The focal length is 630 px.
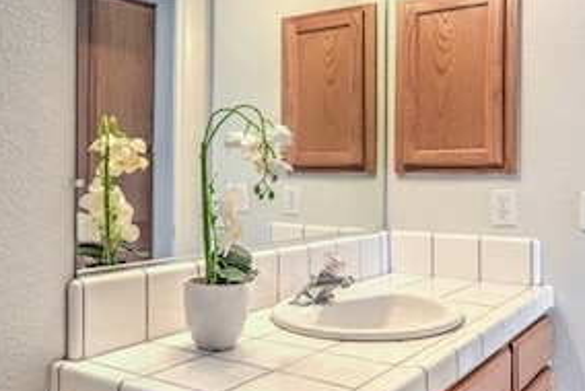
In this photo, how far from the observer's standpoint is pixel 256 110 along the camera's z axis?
1633mm

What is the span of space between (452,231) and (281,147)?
0.90 meters

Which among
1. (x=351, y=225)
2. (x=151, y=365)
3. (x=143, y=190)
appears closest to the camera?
(x=151, y=365)

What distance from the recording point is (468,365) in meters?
1.26

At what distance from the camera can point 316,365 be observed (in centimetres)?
111

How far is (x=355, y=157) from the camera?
2.01 meters

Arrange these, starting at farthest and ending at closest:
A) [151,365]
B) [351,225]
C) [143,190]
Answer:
[351,225] > [143,190] > [151,365]

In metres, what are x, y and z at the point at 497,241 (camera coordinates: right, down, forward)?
(0.62, 0.14, 1.93)

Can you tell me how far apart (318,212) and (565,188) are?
0.72 m

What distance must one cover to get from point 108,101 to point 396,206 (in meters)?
1.19

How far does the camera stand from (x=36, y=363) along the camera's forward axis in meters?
1.06

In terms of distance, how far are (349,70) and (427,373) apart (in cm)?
114

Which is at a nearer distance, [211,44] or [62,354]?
[62,354]

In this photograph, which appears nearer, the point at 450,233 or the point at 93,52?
the point at 93,52

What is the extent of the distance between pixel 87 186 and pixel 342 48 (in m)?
1.07

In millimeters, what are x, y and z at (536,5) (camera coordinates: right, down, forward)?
(725, -569, 1881)

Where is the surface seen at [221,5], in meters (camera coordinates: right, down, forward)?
(-0.18, -0.47, 1.52)

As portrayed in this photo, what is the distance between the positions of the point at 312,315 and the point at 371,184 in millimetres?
719

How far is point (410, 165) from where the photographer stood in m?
2.09

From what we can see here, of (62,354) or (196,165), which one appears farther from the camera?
(196,165)

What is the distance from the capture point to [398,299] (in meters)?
1.70

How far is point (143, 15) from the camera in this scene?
4.27ft

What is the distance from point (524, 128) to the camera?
1906mm
